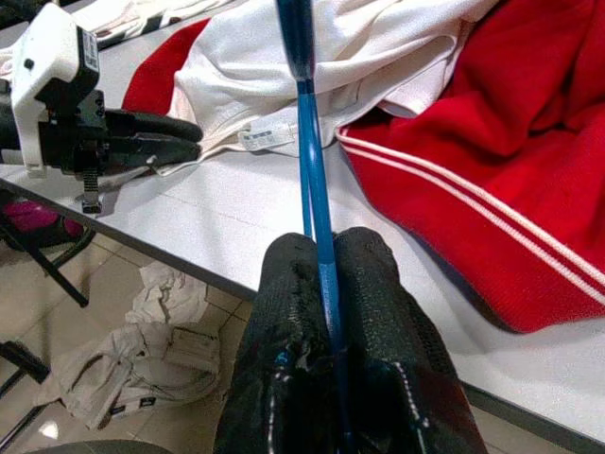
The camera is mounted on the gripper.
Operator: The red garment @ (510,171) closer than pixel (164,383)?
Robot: yes
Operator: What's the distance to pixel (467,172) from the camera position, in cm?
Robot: 20.2 cm
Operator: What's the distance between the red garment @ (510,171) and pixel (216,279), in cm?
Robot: 16.8 cm
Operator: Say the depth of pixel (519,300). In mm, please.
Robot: 143 mm
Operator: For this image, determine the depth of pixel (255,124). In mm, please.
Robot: 262 mm
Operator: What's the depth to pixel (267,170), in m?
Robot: 0.273 m
